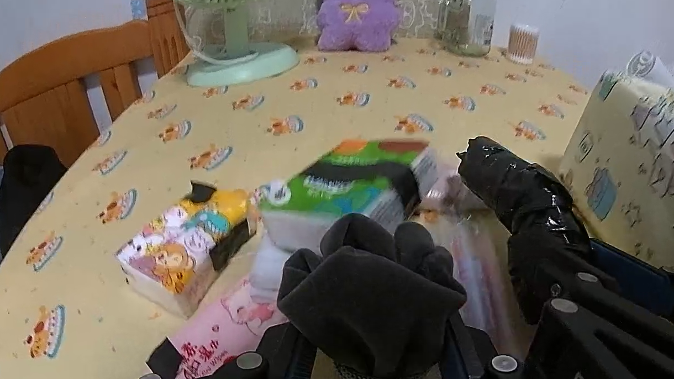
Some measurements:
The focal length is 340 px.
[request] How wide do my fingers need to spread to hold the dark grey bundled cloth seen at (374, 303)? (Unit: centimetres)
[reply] Roughly 4.9 cm
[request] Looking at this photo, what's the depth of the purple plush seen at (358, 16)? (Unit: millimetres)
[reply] Roughly 481 mm
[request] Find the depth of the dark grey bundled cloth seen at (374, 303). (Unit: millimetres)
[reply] Roughly 87 mm
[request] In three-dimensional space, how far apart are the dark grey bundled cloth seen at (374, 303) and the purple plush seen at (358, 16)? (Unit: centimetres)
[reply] Roughly 51.6 cm
